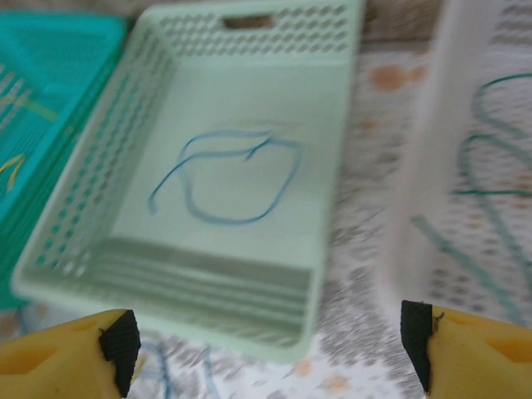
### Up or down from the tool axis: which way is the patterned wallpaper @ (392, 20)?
up

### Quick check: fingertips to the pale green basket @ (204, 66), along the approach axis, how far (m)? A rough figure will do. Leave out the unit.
0.40

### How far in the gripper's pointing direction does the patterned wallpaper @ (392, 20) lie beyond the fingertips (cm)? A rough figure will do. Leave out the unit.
37

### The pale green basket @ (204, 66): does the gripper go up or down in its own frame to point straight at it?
up

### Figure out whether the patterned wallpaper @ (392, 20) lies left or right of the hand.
right

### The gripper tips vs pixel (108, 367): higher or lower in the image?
higher

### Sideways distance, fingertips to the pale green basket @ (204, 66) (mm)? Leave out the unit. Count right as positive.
-84

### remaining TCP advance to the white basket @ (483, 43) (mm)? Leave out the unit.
285

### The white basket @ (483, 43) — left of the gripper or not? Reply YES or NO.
NO

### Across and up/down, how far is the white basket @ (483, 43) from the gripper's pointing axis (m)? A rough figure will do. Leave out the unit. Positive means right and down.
0.22, -0.08

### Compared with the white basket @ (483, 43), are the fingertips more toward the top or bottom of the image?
bottom

